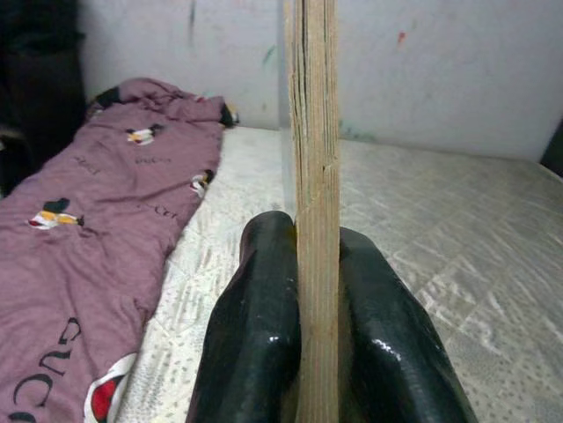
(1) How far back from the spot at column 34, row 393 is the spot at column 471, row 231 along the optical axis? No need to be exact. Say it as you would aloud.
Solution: Fifty-one centimetres.
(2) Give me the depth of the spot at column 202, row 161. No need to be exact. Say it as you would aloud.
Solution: One hundred three centimetres.
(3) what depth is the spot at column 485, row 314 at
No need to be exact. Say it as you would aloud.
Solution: Sixty-nine centimetres.
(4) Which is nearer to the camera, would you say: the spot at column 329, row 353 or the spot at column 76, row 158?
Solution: The spot at column 329, row 353.
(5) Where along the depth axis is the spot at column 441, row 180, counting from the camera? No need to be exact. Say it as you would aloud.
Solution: One hundred twenty-one centimetres.
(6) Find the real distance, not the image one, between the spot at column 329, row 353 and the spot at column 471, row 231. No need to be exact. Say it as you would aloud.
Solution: One hundred one centimetres.
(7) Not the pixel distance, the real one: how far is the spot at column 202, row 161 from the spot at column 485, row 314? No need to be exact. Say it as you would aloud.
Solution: Seventy-eight centimetres.
